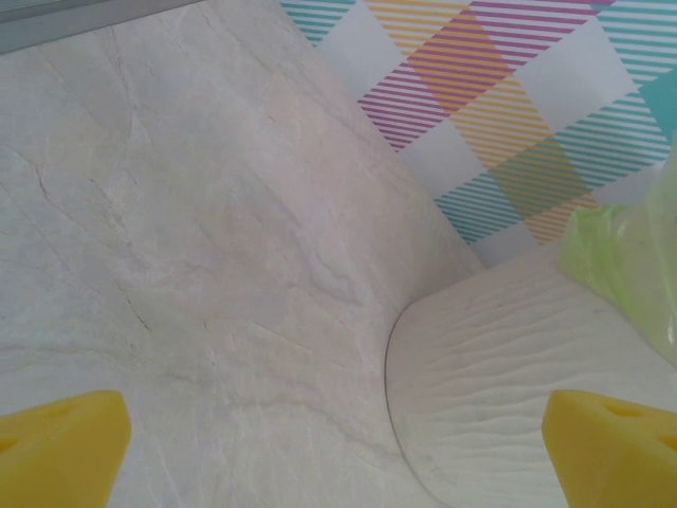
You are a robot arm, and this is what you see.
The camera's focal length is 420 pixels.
<question>Calculate the distance from the bin near <508, 370> to the surface at <346, 177>. A rough figure will do.</question>
<answer>266 millimeters</answer>
<question>Calculate the distance from the surface at <614, 490> to the surface at <627, 223>. A rough figure will do.</question>
<answer>249 millimeters</answer>
<question>Calculate the distance from the surface at <387, 481> to the surface at <80, 20>. A rough figure will do.</question>
<answer>456 millimeters</answer>
<question>Calculate the distance from the surface at <251, 350> to the surface at <417, 483>. A rough figure will do.</question>
<answer>205 millimeters</answer>
<question>Is the distance from the camera to the surface at <251, 350> greater than the distance to the surface at <346, 177>?</question>
<answer>no</answer>
